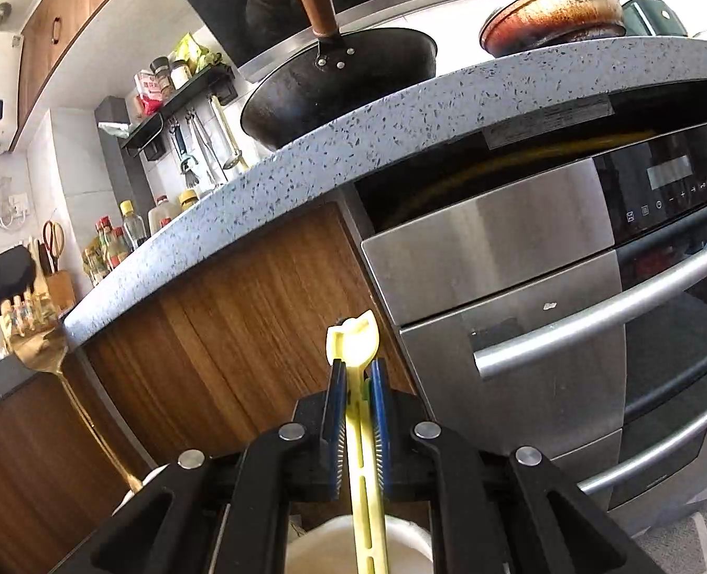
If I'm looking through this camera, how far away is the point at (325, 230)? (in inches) The depth is 9.6 in.
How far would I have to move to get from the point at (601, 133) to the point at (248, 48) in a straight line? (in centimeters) Estimated: 79.9 cm.
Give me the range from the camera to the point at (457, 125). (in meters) Estimated at 0.177 m.
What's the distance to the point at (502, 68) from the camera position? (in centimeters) Looks like 15.8 cm.
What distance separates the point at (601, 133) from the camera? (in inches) Around 10.0 in.
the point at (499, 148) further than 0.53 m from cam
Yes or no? no
